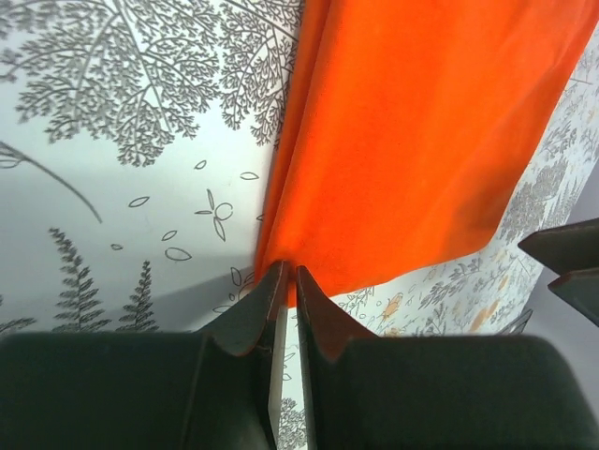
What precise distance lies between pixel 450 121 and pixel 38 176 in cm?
16.7

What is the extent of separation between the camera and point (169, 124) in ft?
0.333

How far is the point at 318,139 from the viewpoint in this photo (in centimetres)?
12.9

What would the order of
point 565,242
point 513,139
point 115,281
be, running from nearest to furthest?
1. point 115,281
2. point 565,242
3. point 513,139

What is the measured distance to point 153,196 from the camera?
107 mm

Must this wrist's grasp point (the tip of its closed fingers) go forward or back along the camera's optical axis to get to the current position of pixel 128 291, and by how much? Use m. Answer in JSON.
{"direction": "back", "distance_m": 0.036}

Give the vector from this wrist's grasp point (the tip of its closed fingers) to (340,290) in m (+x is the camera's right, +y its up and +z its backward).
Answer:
(0.025, -0.012, -0.029)

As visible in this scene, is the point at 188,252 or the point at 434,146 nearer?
the point at 188,252

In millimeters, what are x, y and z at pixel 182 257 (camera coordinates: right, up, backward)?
(-36, -10, -122)

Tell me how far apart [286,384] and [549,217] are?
0.429 m

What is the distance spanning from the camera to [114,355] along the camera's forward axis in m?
0.033

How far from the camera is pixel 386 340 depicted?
0.034 meters

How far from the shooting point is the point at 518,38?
0.590 ft

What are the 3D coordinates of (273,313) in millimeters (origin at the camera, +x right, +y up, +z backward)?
(-5, -24, -105)

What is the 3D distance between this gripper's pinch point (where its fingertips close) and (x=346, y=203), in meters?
0.038

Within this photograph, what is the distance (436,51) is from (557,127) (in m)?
0.261

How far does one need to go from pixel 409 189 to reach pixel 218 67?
0.109m

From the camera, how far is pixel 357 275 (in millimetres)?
180

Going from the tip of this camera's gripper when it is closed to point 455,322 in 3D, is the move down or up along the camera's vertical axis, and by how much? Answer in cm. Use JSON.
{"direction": "down", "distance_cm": 7.7}

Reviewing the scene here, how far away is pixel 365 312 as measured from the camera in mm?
227

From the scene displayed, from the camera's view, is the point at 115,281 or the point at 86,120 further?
the point at 115,281

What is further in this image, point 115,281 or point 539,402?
point 115,281

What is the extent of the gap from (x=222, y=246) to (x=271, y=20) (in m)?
0.074

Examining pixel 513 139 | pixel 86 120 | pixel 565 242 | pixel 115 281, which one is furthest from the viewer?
pixel 513 139

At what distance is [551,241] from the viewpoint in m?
0.195

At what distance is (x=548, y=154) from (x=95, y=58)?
394 mm

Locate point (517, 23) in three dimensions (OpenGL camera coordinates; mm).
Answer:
(108, 98, -173)
